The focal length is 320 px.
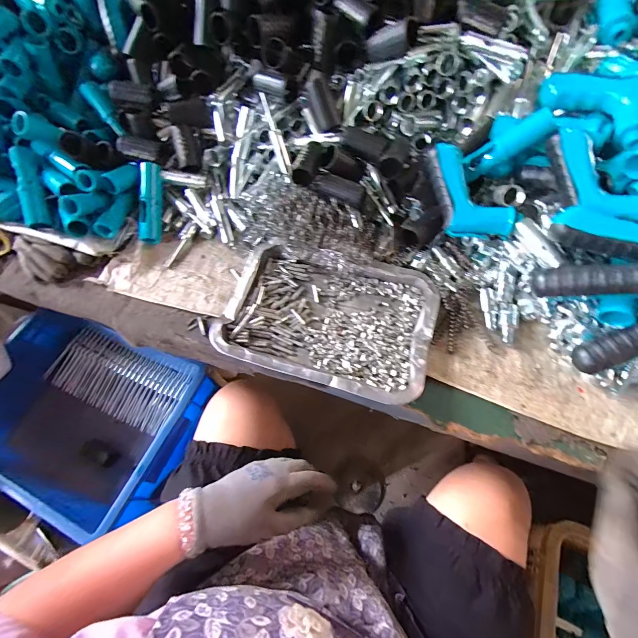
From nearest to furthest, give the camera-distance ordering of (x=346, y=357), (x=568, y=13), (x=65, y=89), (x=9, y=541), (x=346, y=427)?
(x=346, y=357) → (x=568, y=13) → (x=65, y=89) → (x=9, y=541) → (x=346, y=427)

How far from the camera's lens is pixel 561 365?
1.264 ft

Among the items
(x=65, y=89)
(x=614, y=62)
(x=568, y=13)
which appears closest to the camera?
(x=614, y=62)

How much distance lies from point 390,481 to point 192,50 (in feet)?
3.253

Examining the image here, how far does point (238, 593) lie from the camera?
25.5cm

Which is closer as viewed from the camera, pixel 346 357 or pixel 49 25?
pixel 346 357

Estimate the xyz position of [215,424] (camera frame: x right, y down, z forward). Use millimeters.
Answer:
(-157, 160, 491)

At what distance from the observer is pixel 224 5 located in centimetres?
44.7

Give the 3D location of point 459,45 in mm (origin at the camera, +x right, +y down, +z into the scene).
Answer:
(194, -378, 449)

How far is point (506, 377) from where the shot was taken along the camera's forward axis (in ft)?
1.240

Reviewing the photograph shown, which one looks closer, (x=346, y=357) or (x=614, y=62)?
(x=346, y=357)

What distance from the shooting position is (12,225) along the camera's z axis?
0.475 metres

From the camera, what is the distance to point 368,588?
1.194ft

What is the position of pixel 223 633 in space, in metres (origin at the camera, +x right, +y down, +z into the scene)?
(-0.065, 0.212, 0.219)

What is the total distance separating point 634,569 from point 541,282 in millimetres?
250

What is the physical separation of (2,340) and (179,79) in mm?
555

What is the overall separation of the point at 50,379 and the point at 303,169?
715mm

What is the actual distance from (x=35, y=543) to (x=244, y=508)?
1.882 feet

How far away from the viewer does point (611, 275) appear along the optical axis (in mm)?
317

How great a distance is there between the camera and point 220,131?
1.605ft

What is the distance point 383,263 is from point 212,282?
0.241 metres

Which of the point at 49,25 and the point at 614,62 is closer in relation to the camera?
the point at 614,62

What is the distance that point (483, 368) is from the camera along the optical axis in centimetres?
38.4
